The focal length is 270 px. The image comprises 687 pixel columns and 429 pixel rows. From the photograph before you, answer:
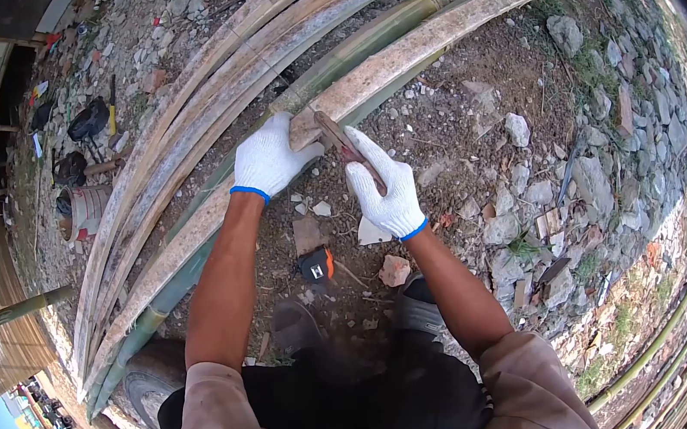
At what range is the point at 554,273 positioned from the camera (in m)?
0.485

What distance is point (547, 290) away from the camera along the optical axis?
0.486 metres

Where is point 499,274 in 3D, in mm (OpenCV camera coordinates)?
(347, 129, 504)

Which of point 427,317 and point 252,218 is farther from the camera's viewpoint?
point 427,317

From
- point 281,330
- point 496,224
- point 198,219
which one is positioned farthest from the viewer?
point 281,330

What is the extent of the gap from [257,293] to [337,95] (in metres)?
0.468

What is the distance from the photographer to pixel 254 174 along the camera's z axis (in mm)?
347

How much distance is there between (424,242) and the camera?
14.03 inches

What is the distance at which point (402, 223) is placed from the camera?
34.8 centimetres

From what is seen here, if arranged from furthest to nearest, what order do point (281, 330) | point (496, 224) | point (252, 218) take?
point (281, 330)
point (496, 224)
point (252, 218)

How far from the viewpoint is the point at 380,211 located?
33.5cm

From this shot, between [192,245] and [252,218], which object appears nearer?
[252,218]

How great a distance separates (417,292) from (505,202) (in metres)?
0.264

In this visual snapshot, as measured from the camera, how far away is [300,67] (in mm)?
528

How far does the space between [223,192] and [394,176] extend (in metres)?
0.282

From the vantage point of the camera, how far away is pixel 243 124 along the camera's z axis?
54.9cm

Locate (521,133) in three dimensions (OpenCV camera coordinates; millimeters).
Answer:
(367, -171, 440)

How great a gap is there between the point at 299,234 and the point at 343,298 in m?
0.174

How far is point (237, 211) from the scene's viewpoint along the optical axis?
330 mm

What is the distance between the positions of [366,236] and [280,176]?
0.799 ft

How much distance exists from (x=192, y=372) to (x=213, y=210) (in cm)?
27.9

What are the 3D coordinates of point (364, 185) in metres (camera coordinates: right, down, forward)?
(0.025, -0.035, 0.321)

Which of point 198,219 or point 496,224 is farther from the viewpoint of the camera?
point 496,224
